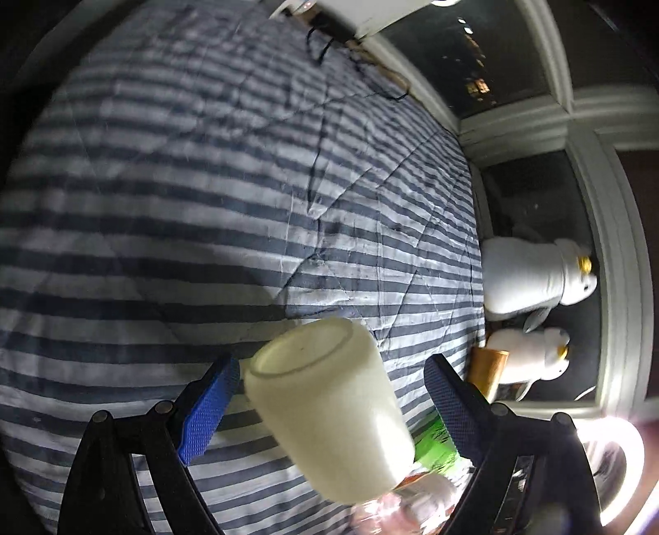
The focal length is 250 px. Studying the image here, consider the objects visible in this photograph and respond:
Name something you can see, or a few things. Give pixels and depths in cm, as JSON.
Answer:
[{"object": "cup", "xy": [330, 403], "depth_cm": 9.4}]

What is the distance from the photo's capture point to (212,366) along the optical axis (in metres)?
0.098

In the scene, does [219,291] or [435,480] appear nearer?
[219,291]

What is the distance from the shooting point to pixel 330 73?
0.710 ft

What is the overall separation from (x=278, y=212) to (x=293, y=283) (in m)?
0.048

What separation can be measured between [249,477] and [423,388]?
0.216m

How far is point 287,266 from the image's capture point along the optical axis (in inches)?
6.42

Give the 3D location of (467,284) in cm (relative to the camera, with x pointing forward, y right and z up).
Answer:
(38.9, 23.2, 0.1)

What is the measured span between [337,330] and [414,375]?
0.579ft

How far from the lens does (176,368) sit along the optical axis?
0.110 metres

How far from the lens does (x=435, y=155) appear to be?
371mm

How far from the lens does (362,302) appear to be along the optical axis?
207mm

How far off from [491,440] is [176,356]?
0.465ft

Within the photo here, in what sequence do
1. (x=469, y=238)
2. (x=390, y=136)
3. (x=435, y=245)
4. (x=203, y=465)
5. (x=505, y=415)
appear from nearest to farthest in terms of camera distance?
1. (x=505, y=415)
2. (x=203, y=465)
3. (x=390, y=136)
4. (x=435, y=245)
5. (x=469, y=238)

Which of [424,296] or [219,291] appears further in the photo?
[424,296]

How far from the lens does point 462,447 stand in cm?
6.7

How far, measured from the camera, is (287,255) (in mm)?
164

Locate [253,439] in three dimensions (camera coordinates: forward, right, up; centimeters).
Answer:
(13.2, -4.8, -9.6)
